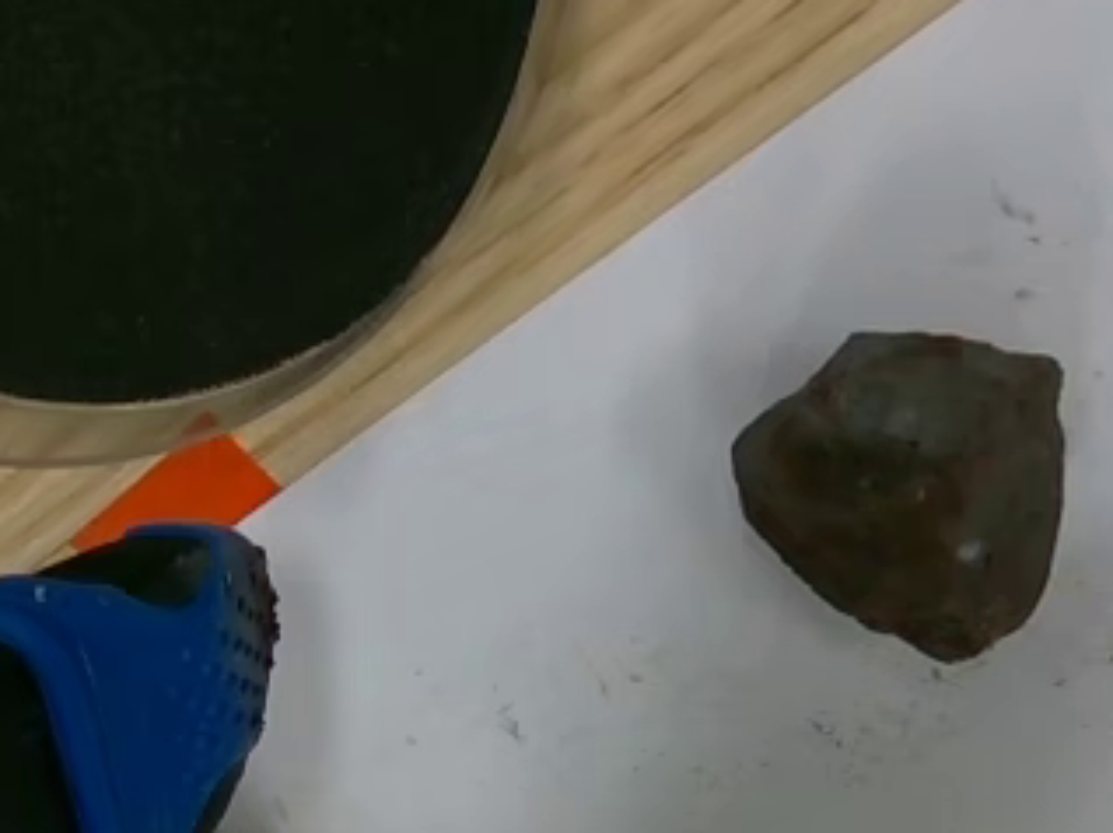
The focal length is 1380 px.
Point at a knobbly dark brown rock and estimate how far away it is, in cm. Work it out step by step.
Position in the image: (904, 477)
Edge pixels: (732, 452), (1057, 522)
Span in the image = √((1057 - 732)² + (522 - 452)²) = 332 px
True span ≈ 2.5 cm
Depth = focal length × true span / span in the image = 1380 × 2.5 / 332 = 10.4 cm
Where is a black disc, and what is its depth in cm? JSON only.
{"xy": [82, 61], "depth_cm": 10.5}
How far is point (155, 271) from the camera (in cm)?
11.2
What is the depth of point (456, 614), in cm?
12.5
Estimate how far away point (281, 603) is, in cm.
12.7
